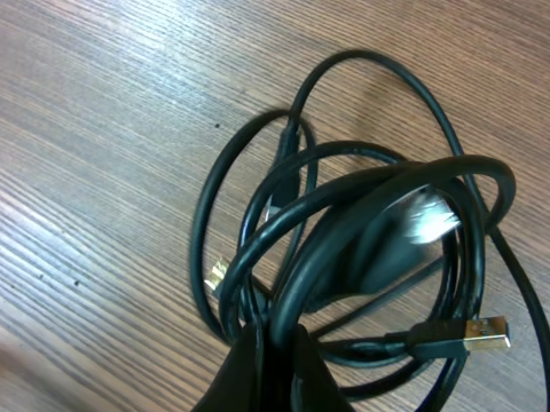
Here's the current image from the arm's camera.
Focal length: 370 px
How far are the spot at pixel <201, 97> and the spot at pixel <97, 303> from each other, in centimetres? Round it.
17 cm
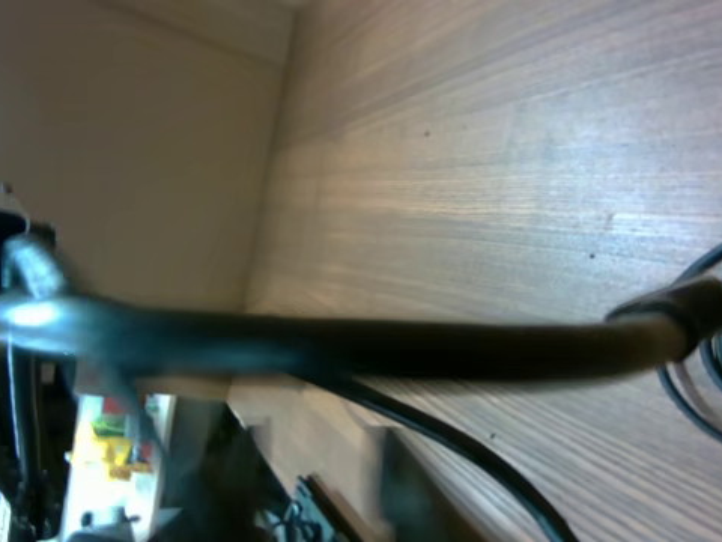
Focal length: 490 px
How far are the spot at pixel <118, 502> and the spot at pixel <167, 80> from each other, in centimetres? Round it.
206 cm
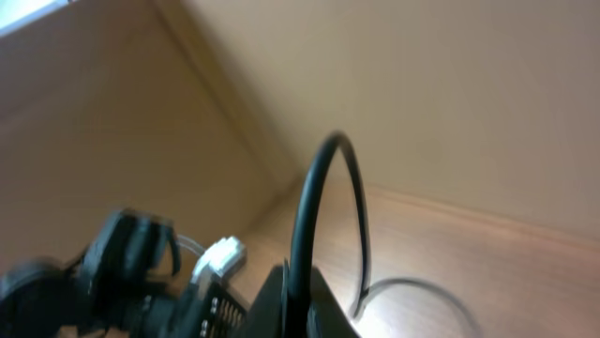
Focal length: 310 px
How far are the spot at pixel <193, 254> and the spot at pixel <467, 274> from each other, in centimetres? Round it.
70 cm
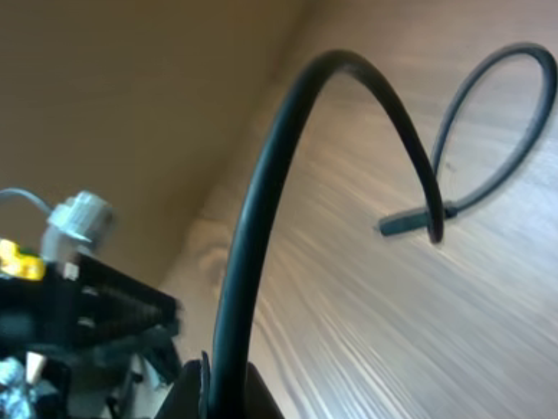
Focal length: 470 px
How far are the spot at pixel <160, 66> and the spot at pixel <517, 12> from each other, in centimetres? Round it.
56 cm
